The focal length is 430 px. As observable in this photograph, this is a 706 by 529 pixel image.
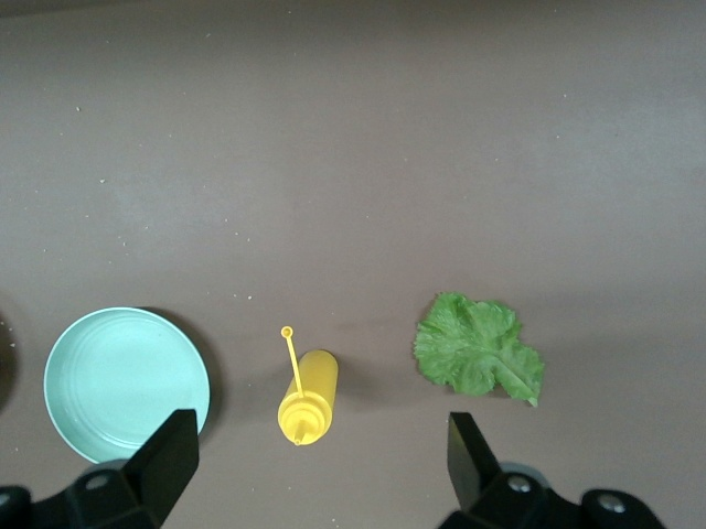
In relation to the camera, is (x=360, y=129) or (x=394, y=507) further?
(x=394, y=507)

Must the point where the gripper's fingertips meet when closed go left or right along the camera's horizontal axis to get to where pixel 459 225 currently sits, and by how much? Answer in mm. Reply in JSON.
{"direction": "right", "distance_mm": 130}

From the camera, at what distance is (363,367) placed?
0.510 meters

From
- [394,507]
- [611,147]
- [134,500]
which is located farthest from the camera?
[394,507]

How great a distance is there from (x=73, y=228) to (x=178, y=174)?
146 mm

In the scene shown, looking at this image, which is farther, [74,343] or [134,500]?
[74,343]

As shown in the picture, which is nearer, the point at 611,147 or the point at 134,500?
the point at 134,500

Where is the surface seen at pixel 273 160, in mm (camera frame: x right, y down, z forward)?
(-96, -123, 494)

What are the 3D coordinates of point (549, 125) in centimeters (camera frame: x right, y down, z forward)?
(21.9, -16.0, 47.9)

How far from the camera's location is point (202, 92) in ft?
1.612

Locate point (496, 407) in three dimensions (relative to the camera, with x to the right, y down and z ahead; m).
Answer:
(0.169, 0.169, 0.508)

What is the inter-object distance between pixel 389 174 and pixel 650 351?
367 mm

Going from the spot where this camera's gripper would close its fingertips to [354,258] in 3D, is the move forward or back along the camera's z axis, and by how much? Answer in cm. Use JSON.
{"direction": "forward", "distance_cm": 33.6}

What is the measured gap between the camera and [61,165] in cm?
50.5

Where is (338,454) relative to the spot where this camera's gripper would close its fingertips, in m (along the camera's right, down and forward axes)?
(-0.011, 0.171, 0.356)

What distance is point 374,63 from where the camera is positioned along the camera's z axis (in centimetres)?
48.1

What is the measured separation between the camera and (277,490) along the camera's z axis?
527 mm

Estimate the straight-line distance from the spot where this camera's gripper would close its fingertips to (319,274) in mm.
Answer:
344

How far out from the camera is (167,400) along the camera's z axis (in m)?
0.517

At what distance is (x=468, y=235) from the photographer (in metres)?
0.493

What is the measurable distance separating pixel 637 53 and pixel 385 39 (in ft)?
0.917

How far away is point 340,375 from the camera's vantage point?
512 millimetres

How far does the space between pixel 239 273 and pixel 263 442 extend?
210mm

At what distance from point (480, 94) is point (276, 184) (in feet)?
0.833

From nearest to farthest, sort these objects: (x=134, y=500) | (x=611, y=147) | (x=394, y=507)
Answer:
(x=134, y=500), (x=611, y=147), (x=394, y=507)

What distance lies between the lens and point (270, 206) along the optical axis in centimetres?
49.9

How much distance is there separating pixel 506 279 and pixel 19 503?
473mm
